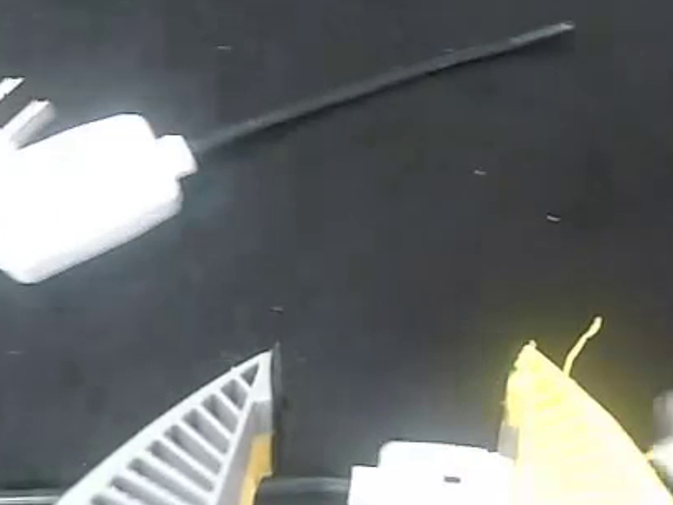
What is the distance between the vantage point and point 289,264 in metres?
0.23

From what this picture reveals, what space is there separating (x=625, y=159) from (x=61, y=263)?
18.2cm

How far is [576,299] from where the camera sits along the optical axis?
238 mm

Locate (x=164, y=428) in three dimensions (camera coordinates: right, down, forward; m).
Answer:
(-0.024, 0.024, 0.104)

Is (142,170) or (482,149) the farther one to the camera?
(482,149)

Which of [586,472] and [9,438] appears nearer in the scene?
[586,472]

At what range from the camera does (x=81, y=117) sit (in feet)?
0.77

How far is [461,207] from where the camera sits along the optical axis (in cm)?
24.0

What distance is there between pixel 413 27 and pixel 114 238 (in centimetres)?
12.0

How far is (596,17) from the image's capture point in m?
0.26

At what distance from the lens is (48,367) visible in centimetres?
21.4

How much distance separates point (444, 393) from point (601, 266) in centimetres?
6.7

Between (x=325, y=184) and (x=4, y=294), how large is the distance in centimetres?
9.9

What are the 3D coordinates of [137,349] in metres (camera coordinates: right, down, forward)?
(-0.057, 0.028, 0.218)

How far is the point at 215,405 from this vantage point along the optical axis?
0.11 metres

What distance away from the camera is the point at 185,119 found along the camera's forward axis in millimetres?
237

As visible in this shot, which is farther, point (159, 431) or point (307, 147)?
point (307, 147)
